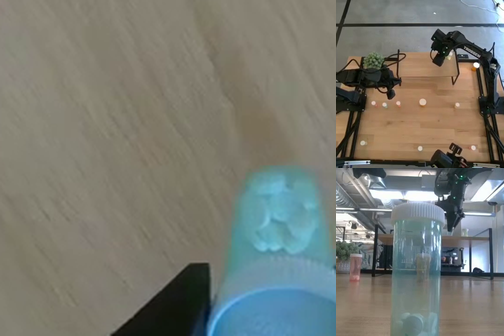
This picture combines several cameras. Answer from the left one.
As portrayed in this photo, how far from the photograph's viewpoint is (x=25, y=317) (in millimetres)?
148

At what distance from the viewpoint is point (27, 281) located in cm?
14.8

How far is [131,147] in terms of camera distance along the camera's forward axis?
0.15 m

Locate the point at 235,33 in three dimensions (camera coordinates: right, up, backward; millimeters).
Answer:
(18, 34, -145)

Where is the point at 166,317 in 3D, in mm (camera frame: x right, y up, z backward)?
(0, -22, -81)

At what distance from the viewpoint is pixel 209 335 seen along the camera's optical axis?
0.09 metres

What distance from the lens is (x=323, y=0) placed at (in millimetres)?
144

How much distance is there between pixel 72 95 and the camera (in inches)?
5.71

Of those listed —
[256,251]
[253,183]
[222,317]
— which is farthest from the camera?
[253,183]

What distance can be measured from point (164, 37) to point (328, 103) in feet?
0.15

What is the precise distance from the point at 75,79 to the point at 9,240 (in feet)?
0.15

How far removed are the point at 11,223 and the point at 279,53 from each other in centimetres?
8.1

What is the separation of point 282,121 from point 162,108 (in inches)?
1.23

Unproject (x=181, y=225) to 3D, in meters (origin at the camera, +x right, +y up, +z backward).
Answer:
(0.004, -0.015, -0.148)

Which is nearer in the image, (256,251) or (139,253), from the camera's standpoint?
(256,251)

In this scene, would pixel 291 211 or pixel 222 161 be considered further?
pixel 222 161

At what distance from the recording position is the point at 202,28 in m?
0.14

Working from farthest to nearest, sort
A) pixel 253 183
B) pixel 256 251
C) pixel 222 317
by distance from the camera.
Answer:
pixel 253 183
pixel 256 251
pixel 222 317

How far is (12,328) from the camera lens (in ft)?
0.49

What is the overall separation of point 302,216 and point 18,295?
0.08m

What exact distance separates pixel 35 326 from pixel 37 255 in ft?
0.06

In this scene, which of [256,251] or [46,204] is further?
[46,204]

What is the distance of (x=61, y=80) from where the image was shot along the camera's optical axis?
0.14m
